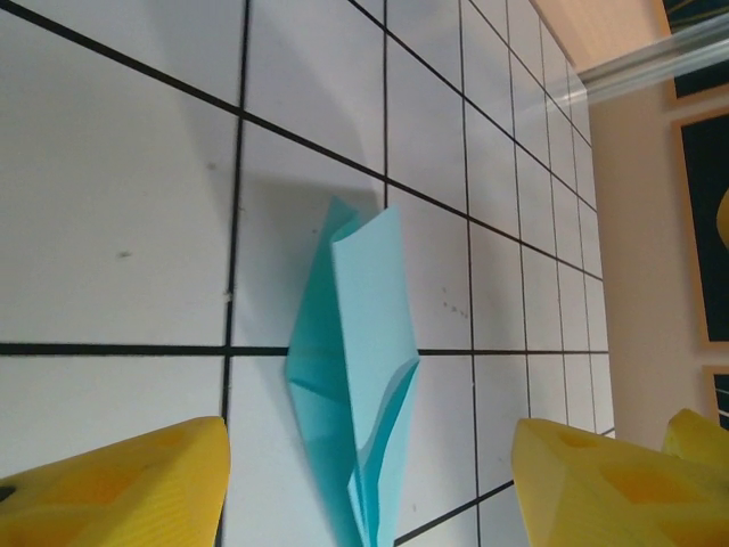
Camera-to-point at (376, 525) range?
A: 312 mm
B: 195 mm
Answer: B
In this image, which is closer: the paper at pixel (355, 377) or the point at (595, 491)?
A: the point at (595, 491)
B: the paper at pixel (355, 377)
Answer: A
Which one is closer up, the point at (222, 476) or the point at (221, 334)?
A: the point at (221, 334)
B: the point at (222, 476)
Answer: B
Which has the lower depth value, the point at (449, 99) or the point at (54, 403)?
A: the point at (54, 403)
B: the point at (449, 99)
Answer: A
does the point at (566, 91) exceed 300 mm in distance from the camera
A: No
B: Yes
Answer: B
